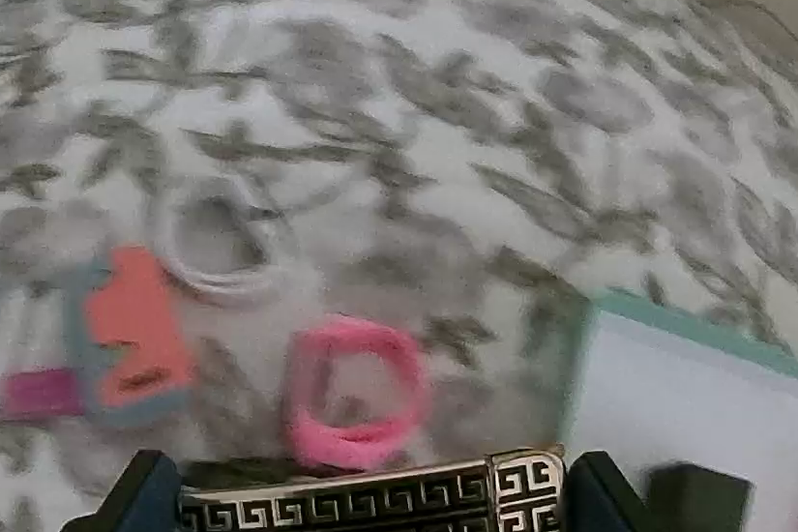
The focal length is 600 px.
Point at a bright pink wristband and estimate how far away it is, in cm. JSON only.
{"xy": [357, 447], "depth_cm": 19.0}
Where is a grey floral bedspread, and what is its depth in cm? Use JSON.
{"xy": [486, 128], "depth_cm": 28.3}
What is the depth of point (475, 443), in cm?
22.6
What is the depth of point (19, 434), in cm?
20.5
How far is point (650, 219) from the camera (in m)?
0.275
